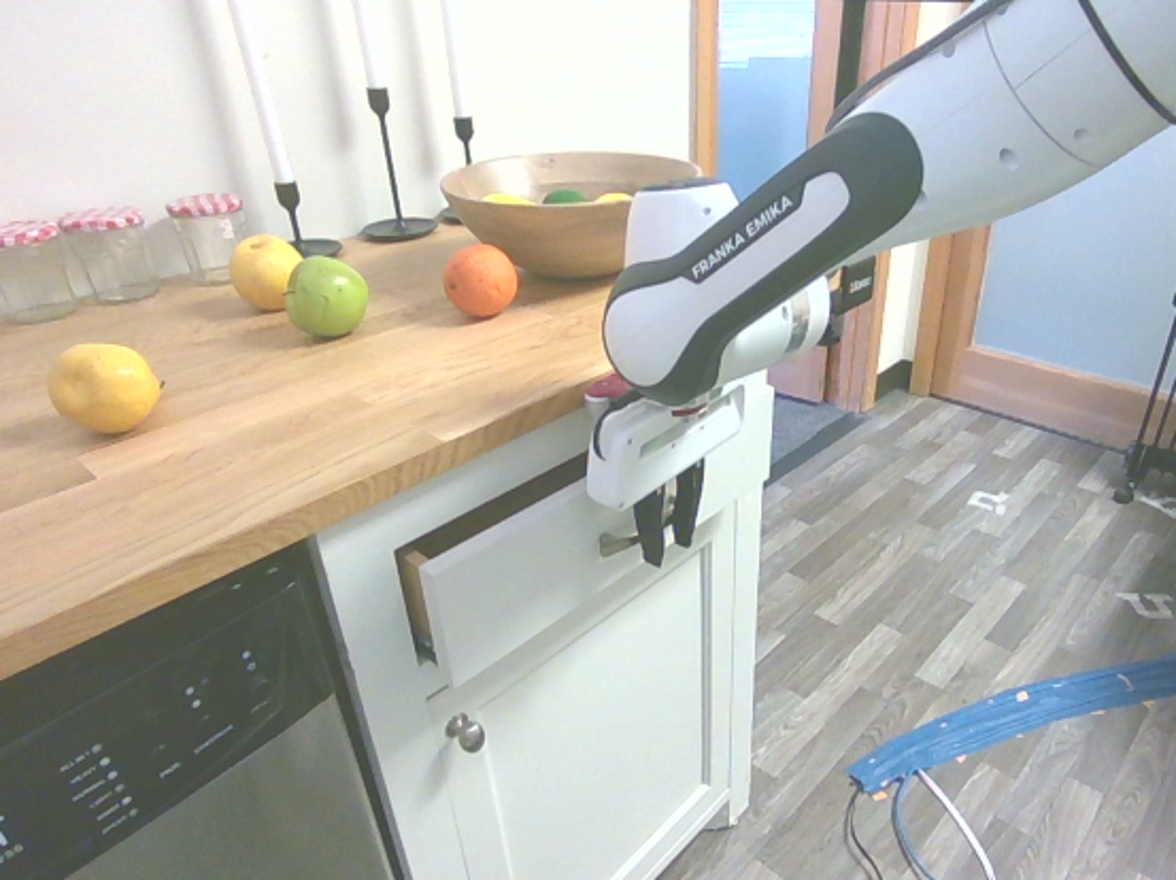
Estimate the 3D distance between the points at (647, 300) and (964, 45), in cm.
22.8
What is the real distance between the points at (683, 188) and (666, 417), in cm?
18.8
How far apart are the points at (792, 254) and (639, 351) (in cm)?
12.7
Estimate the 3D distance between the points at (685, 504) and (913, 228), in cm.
40.4
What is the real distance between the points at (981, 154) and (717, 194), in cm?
24.5
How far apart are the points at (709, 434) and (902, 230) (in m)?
0.350
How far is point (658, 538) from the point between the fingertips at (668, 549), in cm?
4.2
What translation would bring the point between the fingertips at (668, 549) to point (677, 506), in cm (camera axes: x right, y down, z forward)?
0.8, -4.2, -0.8
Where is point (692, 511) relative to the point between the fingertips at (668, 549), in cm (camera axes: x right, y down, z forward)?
2.3, -3.8, -0.7
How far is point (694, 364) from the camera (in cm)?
53.6
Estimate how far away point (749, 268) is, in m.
0.490
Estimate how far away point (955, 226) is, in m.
0.464
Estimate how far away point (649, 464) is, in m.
0.709
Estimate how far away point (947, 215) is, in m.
0.447
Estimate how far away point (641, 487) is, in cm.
70.9
